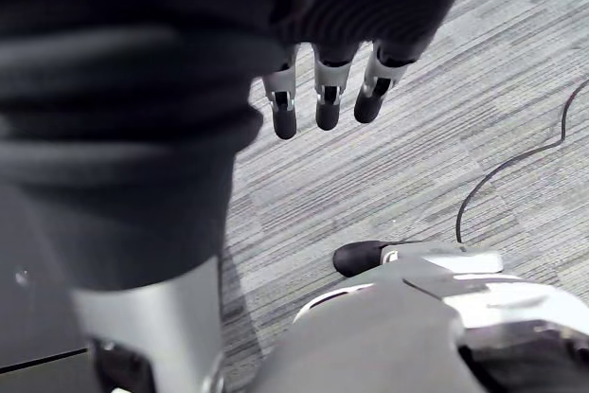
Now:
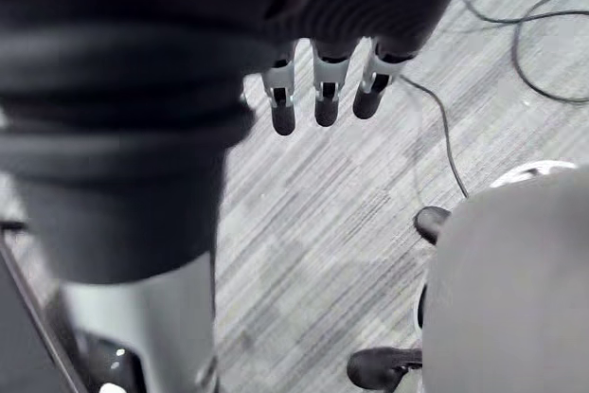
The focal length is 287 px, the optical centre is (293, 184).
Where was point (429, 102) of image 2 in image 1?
out of view
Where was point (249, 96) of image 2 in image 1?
[416, 112]
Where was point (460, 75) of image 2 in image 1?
out of view
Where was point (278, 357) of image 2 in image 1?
out of view
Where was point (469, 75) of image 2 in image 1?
out of view
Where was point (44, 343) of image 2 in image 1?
hidden
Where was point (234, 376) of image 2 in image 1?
out of view
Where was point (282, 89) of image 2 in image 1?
on the gripper
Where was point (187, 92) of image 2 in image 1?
on the gripper
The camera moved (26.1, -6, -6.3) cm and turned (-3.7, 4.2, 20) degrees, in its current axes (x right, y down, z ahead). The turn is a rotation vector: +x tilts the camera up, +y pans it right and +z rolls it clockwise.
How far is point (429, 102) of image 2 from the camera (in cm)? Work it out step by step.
Match in image 1: out of view, so can't triangulate
Depth by eye ≈ 57.8 cm
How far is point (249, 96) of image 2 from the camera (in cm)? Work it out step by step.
Match in image 1: (416, 112)
Lens distortion: small
Without the rotation = (416, 112) rotated by (3.7, -4.2, -20) degrees = (360, 60)
Parallax in x = 360 − 249 = 111 px
Pixels from centre = 360 − 293 = 67 px
Depth = (focal length × move right − pixels from centre × move ahead) ÷ parallax = (287 × 26.1 − 67 × (-6.3)) ÷ 111 = (7490.7 − (-422.1)) ÷ 111 = 7912.8 ÷ 111 = 71.3 cm
